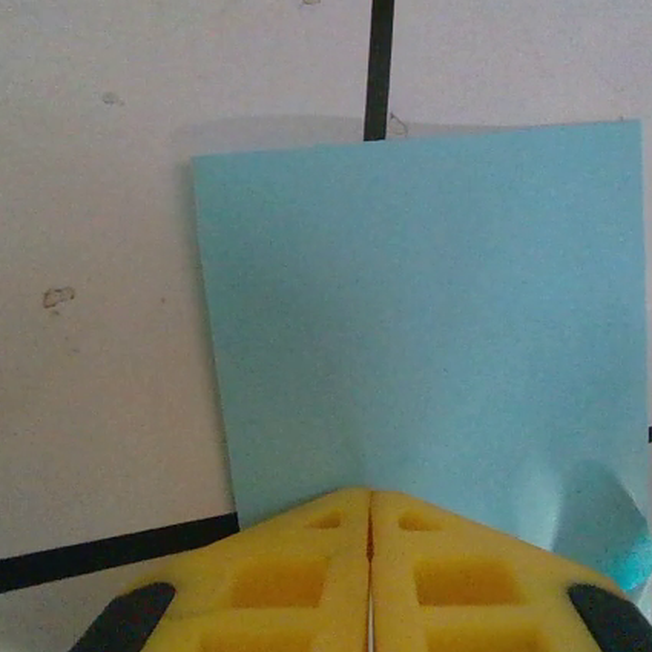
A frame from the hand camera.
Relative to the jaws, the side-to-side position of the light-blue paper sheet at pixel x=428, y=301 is 0.9cm to the right.
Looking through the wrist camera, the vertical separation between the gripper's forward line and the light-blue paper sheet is 2.9cm up.
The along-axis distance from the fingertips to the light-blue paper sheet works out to 1.7cm.
